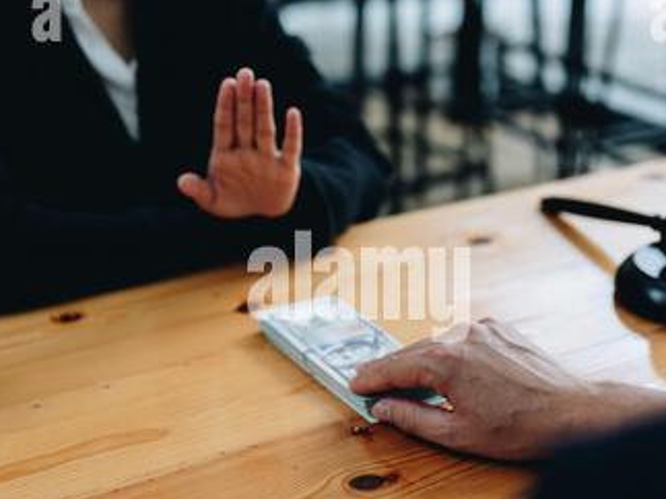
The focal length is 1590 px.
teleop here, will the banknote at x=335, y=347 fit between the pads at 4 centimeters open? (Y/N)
N
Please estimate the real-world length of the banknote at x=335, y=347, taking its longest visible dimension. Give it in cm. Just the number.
16
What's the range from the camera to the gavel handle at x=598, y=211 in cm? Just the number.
143
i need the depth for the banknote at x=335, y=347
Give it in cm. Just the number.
123
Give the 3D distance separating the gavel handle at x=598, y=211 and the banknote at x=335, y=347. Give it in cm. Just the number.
33
